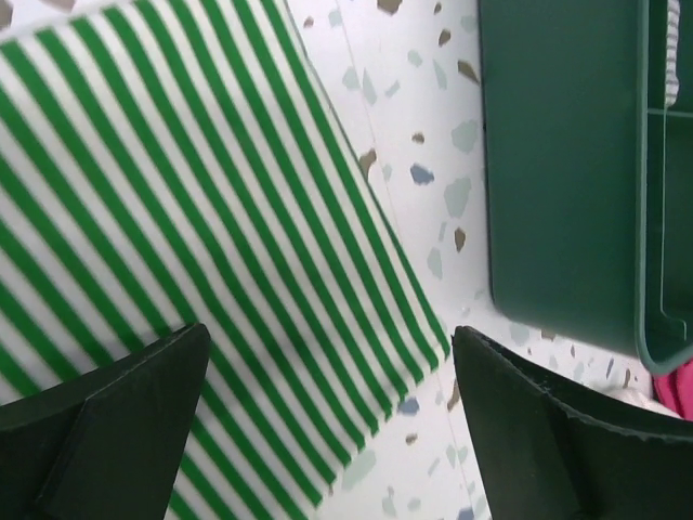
Question: Which has the larger distance to the camera, point x=153, y=433 or point x=102, y=495?
Answer: point x=153, y=433

Question: Checking: how far is point x=36, y=144 from my camera right now (cm)?
Answer: 12.0 centimeters

Question: between point x=236, y=271 and point x=661, y=184 which is further from camera
Answer: point x=661, y=184

Question: i need the depth for point x=41, y=179
Use cm.
Answer: 12.1 centimeters

Question: Please tell me the depth of point x=570, y=276 as seen from the camera. Use cm.
Answer: 19.3 centimeters

